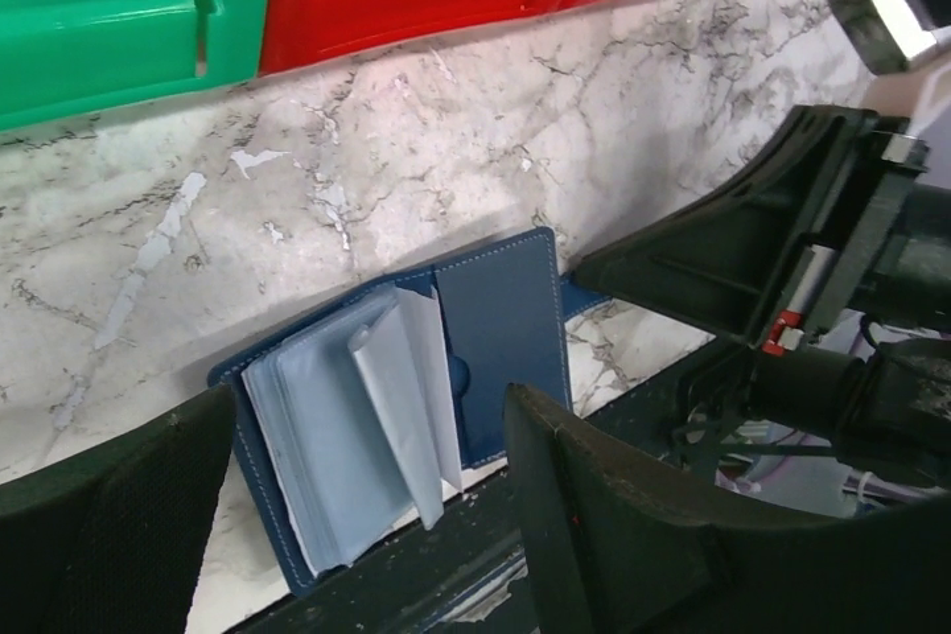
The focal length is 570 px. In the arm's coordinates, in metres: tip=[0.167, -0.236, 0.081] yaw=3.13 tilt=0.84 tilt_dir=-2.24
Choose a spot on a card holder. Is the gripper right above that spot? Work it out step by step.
Card holder: pixel (494, 283)
Going straight down, the gripper lands at: (271, 340)
Gap right in the image ≈ 0.096 m
Gap up in the image ≈ 0.012 m
Image right, in the arm's axes = (cos(yaw), sin(yaw)) = (cos(3.13), sin(3.13)) = (-1.000, 0.012)
Image up, in the arm's axes = (-sin(yaw), cos(yaw)) = (-0.012, -1.000)
Move = gap right × image right + gap up × image up = 0.096 × (-1.000, 0.012) + 0.012 × (-0.012, -1.000) = (-0.096, -0.011) m
Target = tip + move = (0.167, -0.236) + (-0.096, -0.011) = (0.071, -0.247) m
Length of the move = √((-0.096)² + (-0.011)²) = 0.097 m
Lined up (within 0.02 m)? 0.097 ≥ 0.02, so no
